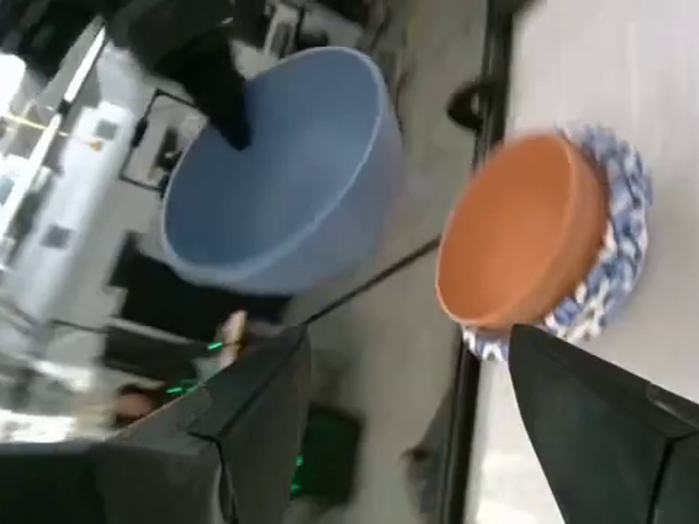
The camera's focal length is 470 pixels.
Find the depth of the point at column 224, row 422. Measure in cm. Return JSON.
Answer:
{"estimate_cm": 6.4}
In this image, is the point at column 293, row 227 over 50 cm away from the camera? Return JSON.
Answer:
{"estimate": false}
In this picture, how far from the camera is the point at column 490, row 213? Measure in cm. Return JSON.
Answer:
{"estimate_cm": 36.7}
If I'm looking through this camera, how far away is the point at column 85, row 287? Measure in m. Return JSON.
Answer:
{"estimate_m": 3.219}
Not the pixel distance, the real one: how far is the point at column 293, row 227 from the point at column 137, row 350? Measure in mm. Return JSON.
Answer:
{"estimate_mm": 3156}
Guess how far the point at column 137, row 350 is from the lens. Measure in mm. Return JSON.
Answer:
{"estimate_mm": 3100}
